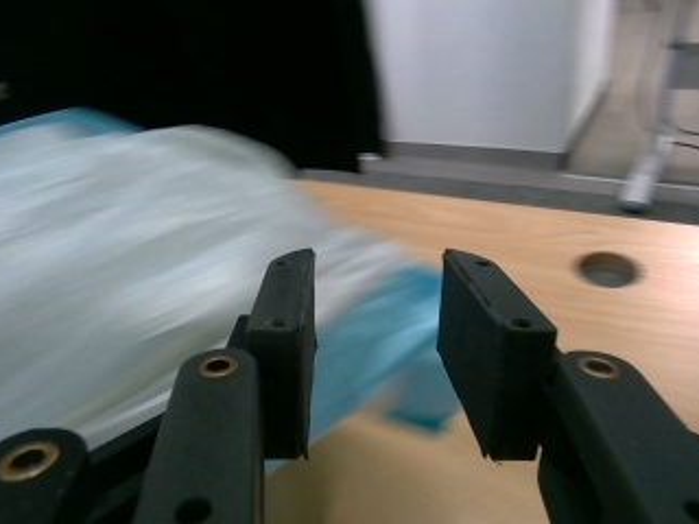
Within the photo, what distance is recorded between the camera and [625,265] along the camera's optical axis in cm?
40.3

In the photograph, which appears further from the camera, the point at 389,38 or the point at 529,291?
the point at 389,38

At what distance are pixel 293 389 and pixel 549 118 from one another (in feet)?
6.12

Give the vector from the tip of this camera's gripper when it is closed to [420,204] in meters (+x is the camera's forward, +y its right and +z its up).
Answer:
(0.431, 0.075, 0.072)

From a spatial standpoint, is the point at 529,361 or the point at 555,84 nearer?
the point at 529,361

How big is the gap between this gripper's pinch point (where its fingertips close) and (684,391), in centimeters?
28.7

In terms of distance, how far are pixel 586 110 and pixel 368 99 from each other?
3.015 ft

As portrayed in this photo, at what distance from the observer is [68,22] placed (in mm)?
1097

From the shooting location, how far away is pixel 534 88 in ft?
5.46

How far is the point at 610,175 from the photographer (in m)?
1.68

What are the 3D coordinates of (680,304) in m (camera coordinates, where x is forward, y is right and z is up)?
(0.358, 0.246, -0.032)

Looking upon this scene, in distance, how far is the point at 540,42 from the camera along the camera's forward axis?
1.57 meters

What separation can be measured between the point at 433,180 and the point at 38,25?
4.464 ft

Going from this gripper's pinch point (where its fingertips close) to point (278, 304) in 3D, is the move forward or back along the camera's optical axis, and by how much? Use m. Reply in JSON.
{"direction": "back", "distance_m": 0.033}

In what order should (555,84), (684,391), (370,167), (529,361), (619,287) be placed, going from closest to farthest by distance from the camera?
(529,361)
(684,391)
(619,287)
(555,84)
(370,167)

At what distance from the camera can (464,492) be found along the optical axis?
0.899ft

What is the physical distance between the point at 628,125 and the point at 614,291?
6.303ft

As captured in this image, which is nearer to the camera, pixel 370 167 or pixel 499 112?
pixel 499 112

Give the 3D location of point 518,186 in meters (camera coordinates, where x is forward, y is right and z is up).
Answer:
(1.757, 0.620, 0.277)

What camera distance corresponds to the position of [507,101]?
172.5 cm

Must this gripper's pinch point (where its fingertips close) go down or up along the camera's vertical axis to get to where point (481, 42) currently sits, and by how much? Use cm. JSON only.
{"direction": "up", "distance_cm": 76.0}

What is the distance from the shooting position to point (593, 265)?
410mm

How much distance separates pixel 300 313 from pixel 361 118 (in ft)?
5.38

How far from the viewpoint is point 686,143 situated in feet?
5.75

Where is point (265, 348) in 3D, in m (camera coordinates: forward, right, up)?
(0.072, -0.013, -0.013)

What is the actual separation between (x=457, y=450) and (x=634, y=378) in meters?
0.25

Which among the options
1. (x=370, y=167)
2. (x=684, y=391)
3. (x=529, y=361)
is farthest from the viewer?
(x=370, y=167)
